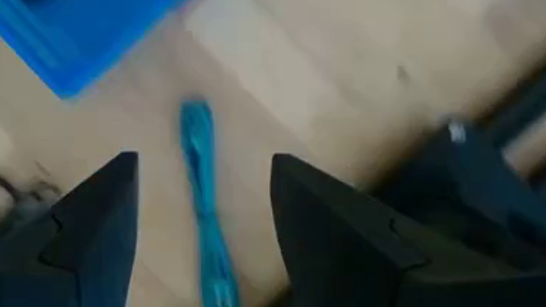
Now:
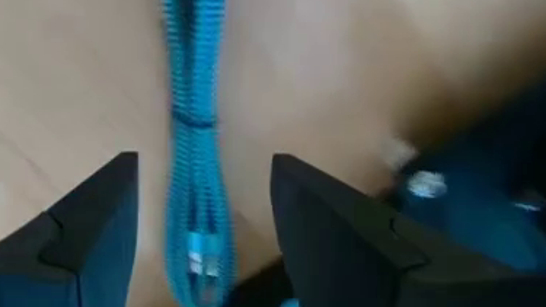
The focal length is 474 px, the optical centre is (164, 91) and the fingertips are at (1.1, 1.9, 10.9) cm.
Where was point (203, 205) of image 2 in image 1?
[217, 265]
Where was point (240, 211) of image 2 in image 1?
[241, 270]
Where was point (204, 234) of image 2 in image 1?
[221, 282]
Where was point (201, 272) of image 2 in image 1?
out of view
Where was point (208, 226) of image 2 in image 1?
[222, 276]
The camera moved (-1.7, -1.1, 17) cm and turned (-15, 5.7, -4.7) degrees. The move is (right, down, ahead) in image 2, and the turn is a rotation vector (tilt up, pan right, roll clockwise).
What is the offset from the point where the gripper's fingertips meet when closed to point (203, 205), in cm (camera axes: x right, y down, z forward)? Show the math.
Match in image 1: (217, 265)
Lens distortion: small
Without the rotation = (217, 265) rotated by (15, -5.7, 4.7) degrees = (159, 135)
Disparity in y = 135 - 205 = -70 px
Pixels from centre = 135 - 91 = 44 px
Depth = (focal length * move down - pixels from centre * move ahead) / disparity = (474 * (-1.1) - 44 * 17) / (-70) = (-521.4 - 748) / (-70) = -1269.4 / (-70) = 18.1 cm
Right of the camera = (x - centre x) * depth / focal length = (203 - 164) * 18.1 / 474 = 1.5 cm
Down from the camera = (y - centre y) * depth / focal length = (205 - 91) * 18.1 / 474 = 4.4 cm
From the fingertips = (right, down, depth) - fingertips = (1.5, 4.4, 18.1) - (1.1, 1.9, 10.9) = (0.4, 2.5, 7.2) cm
Would the fingertips close on that exact spot? no
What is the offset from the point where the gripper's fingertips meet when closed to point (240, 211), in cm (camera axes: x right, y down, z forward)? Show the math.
Match in image 1: (241, 270)
Lens distortion: small
Without the rotation = (241, 270) rotated by (15, -5.7, 4.7) degrees = (181, 141)
Disparity in y = 141 - 211 = -70 px
Pixels from centre = 141 - 91 = 50 px
Depth = (focal length * move down - pixels from centre * move ahead) / disparity = (474 * (-1.1) - 50 * 17) / (-70) = (-521.4 - 850) / (-70) = -1371.4 / (-70) = 19.6 cm
Right of the camera = (x - centre x) * depth / focal length = (240 - 164) * 19.6 / 474 = 3.1 cm
Down from the camera = (y - centre y) * depth / focal length = (211 - 91) * 19.6 / 474 = 5.0 cm
From the fingertips = (right, down, depth) - fingertips = (3.1, 5.0, 19.6) - (1.1, 1.9, 10.9) = (2.0, 3.1, 8.7) cm
Would the fingertips close on that exact spot? no
